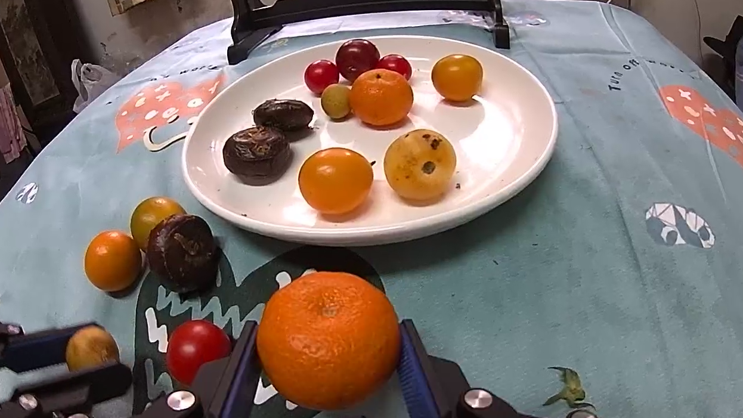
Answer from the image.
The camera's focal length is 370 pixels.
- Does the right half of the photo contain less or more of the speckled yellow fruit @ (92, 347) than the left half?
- less
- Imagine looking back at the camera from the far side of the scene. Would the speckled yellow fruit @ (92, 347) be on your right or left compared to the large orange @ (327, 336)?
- right
